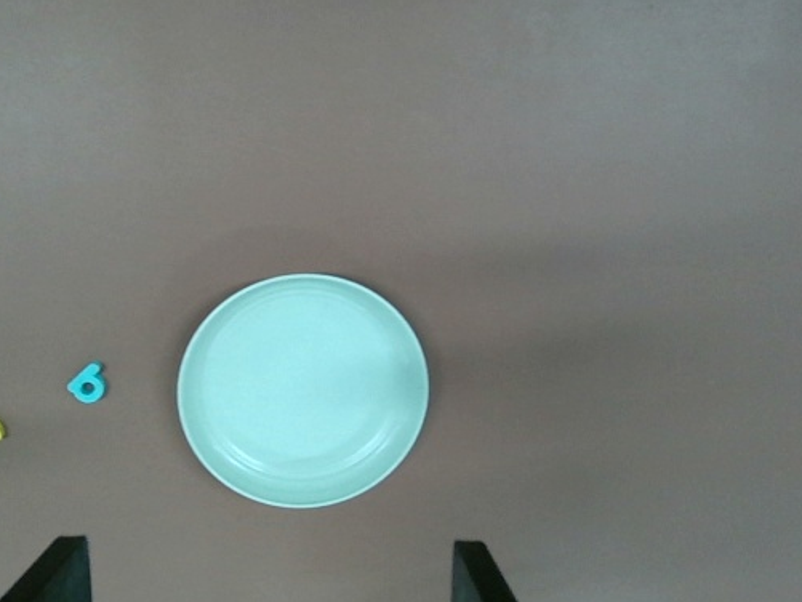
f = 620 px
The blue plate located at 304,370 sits fifty-one centimetres from the camera.
